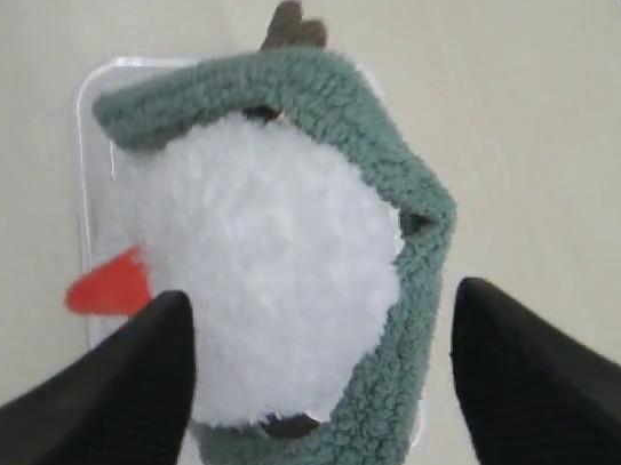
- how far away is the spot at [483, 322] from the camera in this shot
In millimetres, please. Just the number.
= 102
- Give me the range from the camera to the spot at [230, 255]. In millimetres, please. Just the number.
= 174
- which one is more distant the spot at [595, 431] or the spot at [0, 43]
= spot at [0, 43]
